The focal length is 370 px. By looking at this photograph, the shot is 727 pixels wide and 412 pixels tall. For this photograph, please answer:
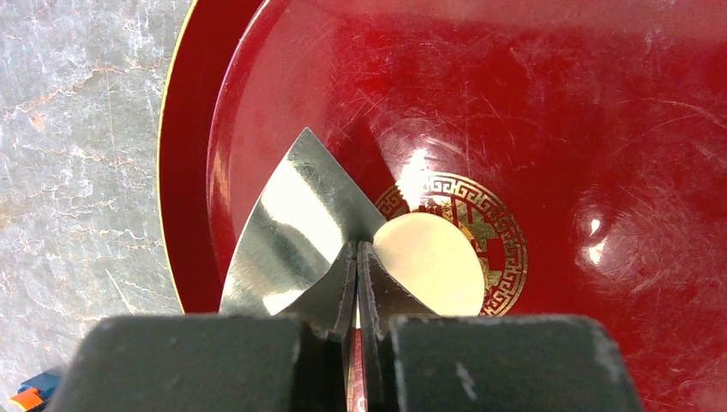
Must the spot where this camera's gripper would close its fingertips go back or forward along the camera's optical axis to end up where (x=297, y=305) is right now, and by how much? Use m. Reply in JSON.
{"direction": "back", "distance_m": 0.065}

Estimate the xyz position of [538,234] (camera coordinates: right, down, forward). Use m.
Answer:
(0.065, 0.010, 0.136)

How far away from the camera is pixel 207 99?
0.185m

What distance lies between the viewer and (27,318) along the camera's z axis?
0.403 meters

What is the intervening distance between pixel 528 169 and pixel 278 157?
0.114m

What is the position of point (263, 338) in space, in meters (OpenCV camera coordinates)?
(-0.009, 0.012, 0.033)

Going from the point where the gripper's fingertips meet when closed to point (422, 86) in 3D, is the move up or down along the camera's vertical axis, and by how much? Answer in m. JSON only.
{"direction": "up", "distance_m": 0.064}

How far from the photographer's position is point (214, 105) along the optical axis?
18.9cm

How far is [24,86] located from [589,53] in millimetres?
394

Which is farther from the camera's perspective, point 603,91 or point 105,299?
point 105,299

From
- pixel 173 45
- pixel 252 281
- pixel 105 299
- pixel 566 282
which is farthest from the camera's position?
pixel 105 299

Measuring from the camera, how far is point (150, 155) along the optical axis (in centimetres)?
24.1

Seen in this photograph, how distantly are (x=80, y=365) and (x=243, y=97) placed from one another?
172mm

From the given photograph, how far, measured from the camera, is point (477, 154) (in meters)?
0.140

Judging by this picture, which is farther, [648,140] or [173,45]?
[173,45]

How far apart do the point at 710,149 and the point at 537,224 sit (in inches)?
2.07

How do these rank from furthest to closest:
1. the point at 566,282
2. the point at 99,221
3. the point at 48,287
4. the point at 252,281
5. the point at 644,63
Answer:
the point at 48,287 → the point at 99,221 → the point at 252,281 → the point at 566,282 → the point at 644,63

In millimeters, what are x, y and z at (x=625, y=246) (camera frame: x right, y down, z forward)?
(89, 13, 124)

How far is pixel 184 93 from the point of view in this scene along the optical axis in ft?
0.580

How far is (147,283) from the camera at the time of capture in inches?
10.84

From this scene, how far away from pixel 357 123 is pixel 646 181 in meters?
0.106

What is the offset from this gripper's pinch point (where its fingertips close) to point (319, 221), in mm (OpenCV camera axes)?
(-16, -11, -2)

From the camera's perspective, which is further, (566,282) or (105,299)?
(105,299)

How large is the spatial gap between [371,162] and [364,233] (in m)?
0.032

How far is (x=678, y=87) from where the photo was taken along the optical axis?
0.110 m

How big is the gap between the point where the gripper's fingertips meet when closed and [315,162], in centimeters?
3.9

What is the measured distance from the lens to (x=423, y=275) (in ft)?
0.477
